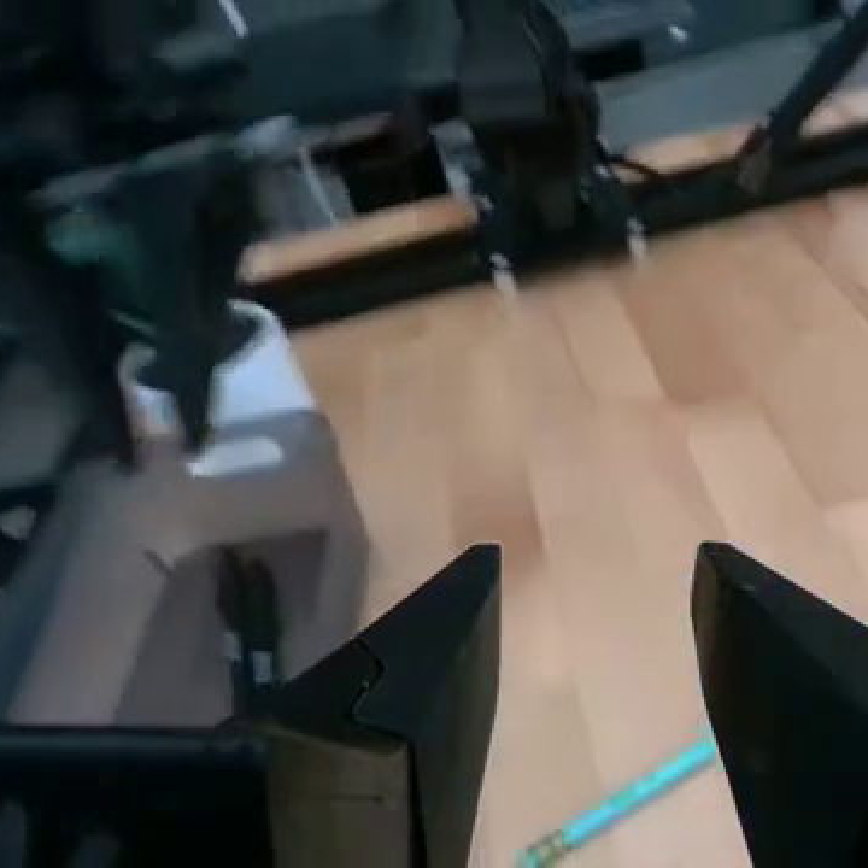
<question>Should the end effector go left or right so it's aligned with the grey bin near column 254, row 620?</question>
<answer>The answer is left.</answer>
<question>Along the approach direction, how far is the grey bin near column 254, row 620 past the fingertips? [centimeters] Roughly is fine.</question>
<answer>Around 25 cm to go.</answer>
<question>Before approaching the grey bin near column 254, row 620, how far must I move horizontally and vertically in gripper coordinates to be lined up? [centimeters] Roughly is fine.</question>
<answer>The gripper should go 15 cm to the left and 17 cm down.</answer>
